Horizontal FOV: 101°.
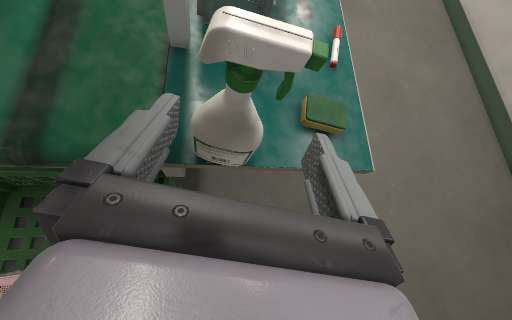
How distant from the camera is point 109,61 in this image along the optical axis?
0.40 metres

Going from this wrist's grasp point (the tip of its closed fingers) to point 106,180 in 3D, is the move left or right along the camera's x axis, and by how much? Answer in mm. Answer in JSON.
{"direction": "left", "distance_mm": 36}

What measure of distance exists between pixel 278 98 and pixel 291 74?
3.6 centimetres

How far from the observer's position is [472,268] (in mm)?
1367

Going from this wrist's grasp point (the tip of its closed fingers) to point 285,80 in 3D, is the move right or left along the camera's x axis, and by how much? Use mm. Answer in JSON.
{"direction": "right", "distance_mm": 33}

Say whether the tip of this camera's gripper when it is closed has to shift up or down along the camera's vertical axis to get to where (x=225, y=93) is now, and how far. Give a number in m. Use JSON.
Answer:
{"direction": "up", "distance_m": 0.050}

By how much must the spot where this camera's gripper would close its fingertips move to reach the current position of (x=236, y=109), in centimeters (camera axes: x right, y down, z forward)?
(-1.5, -3.5, 7.8)

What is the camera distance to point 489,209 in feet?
5.12

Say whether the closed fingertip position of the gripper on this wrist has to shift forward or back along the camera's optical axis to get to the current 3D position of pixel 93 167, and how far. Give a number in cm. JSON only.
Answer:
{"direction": "back", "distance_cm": 8.0}

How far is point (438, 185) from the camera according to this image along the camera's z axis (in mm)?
1506

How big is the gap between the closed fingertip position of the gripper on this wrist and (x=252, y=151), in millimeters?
171

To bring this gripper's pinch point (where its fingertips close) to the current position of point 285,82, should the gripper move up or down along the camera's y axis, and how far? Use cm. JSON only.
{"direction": "up", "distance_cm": 5.0}

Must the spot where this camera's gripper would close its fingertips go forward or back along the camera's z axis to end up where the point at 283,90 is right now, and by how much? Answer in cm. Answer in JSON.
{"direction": "forward", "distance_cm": 4.9}

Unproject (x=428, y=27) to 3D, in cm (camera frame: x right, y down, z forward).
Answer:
(170.4, -130.9, 208.4)

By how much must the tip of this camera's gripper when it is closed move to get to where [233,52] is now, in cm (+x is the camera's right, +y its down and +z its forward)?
(-1.1, -6.2, 1.0)

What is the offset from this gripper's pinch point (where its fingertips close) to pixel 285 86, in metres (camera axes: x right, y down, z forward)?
(0.034, -0.048, 0.044)

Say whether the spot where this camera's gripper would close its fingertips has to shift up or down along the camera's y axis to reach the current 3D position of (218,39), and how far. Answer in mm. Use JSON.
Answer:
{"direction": "up", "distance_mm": 67}

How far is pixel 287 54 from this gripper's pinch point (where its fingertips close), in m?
0.07
